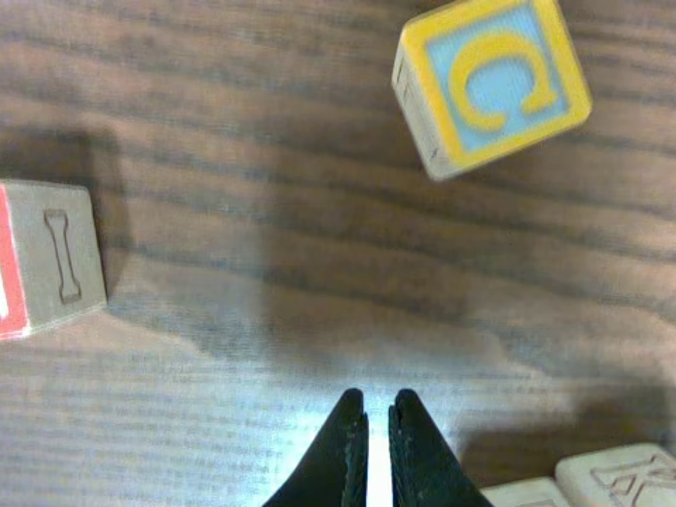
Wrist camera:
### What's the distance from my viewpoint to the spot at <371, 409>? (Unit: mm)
122 mm.

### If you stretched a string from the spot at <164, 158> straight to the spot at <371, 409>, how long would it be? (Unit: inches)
3.3 in.

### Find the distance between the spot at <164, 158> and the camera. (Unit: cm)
11.9 cm.

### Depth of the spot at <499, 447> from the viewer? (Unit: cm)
12.1 cm.

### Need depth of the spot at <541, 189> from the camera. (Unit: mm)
115 mm.

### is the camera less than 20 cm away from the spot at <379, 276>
Yes.

